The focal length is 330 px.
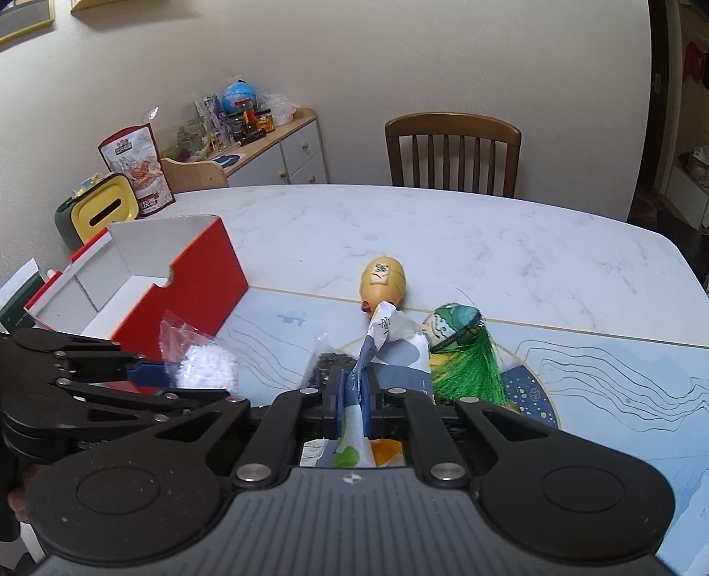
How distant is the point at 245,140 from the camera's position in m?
0.93

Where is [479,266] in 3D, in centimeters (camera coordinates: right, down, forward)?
(16.0, -3.6, 39.3)

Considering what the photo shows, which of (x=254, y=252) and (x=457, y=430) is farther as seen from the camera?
(x=254, y=252)

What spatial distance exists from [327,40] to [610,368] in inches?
48.32

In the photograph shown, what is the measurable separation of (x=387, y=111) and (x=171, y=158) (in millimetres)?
748

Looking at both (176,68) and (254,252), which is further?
(176,68)

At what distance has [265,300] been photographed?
401mm

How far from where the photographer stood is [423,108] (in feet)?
3.31

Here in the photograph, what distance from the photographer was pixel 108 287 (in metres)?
0.45

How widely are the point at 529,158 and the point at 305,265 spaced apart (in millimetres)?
998

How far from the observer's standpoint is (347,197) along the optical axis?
58.0cm

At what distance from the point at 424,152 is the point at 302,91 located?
52.1 cm

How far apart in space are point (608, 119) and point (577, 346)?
105.1 cm

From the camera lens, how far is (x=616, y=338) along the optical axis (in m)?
0.28

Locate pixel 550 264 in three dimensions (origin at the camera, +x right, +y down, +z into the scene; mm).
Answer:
(260, -41, 378)

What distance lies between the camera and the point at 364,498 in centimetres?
5.0

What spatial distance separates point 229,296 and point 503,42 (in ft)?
3.59

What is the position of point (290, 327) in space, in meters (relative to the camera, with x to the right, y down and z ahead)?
(-0.067, 0.035, 0.361)

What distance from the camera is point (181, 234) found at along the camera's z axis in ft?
1.30

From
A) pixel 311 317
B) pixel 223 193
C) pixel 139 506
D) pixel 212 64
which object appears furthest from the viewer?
pixel 212 64

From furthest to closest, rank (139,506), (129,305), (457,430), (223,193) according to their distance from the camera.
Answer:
(223,193)
(129,305)
(457,430)
(139,506)

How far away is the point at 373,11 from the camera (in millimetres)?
804

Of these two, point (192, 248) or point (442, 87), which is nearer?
point (192, 248)
